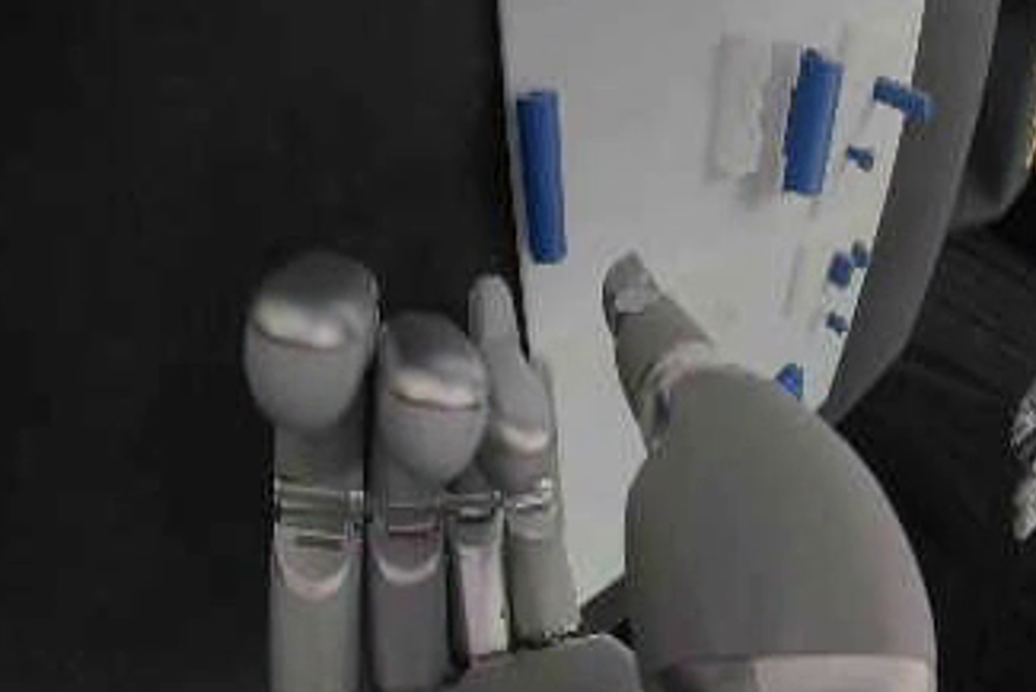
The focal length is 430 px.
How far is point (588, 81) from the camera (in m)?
0.14
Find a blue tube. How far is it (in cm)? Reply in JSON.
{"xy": [537, 110], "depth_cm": 12.4}
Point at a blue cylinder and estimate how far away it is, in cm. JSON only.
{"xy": [814, 106], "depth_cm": 17.6}
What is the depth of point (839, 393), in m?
0.53
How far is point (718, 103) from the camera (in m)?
0.18
